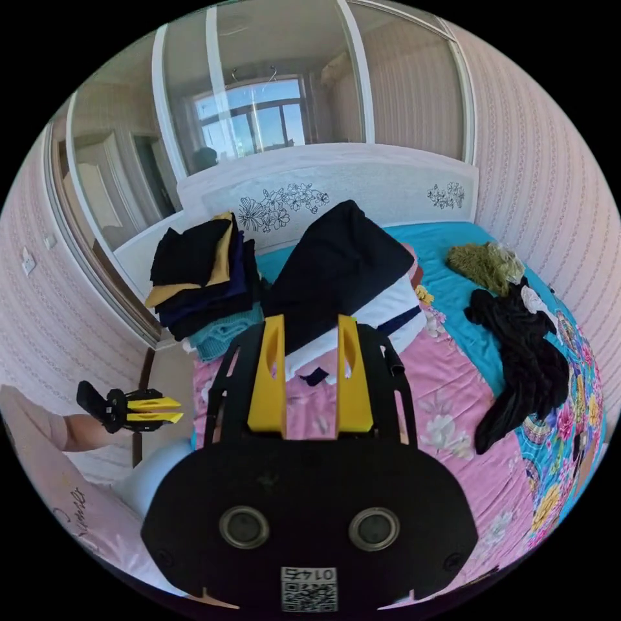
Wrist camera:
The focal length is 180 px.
camera to pixel [464, 270] distance pls Answer: ~503 mm
Depth of pixel [425, 387] from the viewer? Answer: ~309 mm
Say the depth of pixel [223, 320]. Answer: ~358 mm
Okay, pixel [189, 295] versus pixel [377, 401]: which one's closer to the camera? Answer: Pixel [377, 401]
